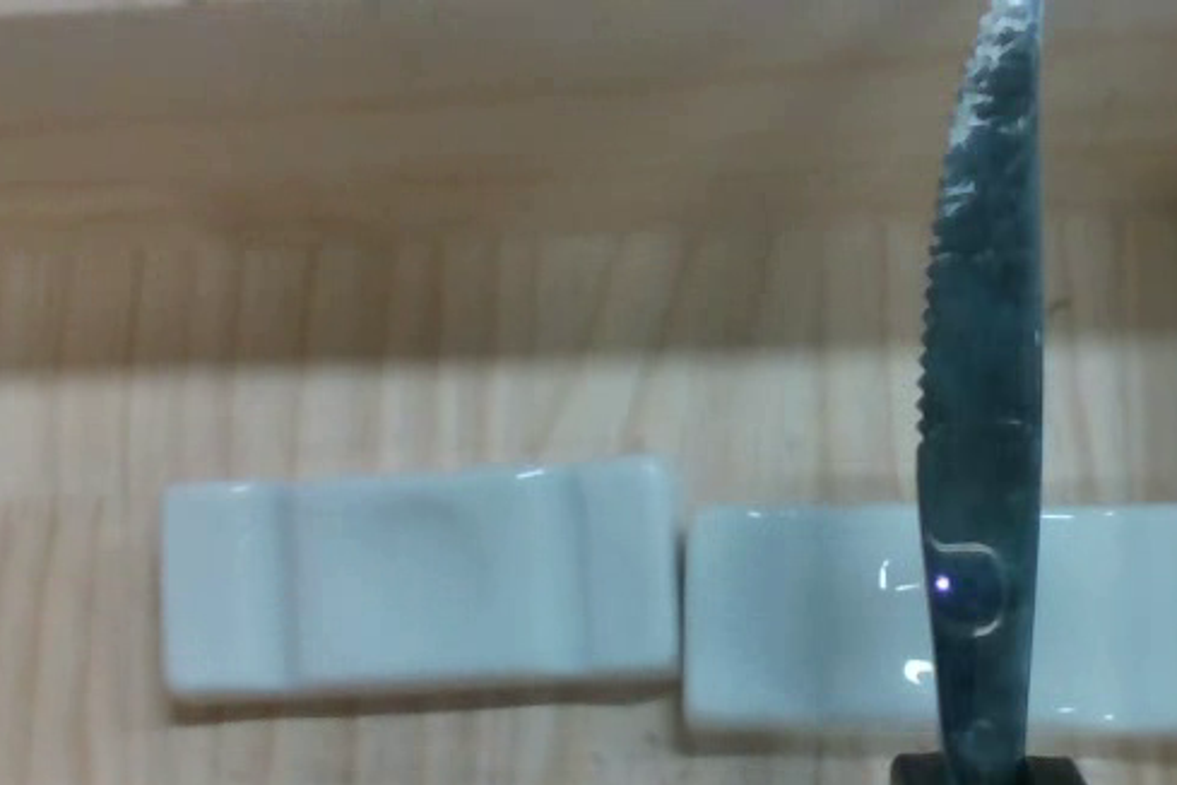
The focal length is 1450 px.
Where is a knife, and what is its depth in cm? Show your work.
Location: (985, 432)
Opposite edges: (920, 401), (1041, 404)
Apparent size = √((1041 - 920)² + (404 - 401)²) = 121 px
Real size ≈ 1.4 cm
Depth = focal length × real size / apparent size = 1450 × 1.4 / 121 = 16.8 cm
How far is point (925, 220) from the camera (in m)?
0.320
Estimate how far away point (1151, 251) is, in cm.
31.7
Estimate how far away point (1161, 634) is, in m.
0.280
